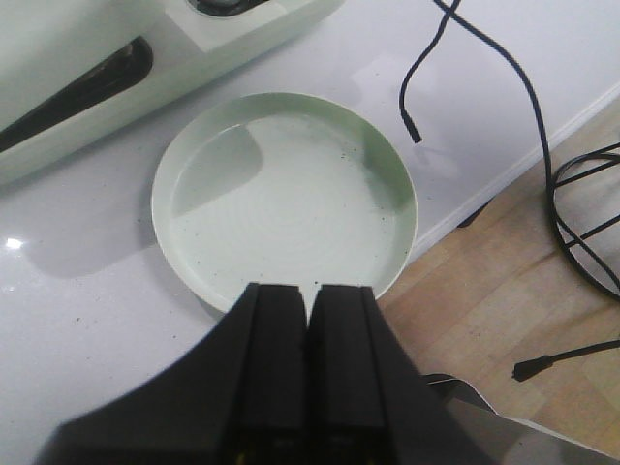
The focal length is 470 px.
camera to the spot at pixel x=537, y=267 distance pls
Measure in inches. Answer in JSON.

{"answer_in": 49.0}

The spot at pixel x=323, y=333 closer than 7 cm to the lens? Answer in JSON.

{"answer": false}

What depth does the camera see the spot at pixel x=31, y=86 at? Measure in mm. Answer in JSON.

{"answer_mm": 259}

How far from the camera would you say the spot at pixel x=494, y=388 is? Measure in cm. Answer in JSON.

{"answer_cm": 109.5}

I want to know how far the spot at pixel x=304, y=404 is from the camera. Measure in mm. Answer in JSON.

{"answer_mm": 73}

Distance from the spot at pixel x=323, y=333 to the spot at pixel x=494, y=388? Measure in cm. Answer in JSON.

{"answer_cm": 115.4}

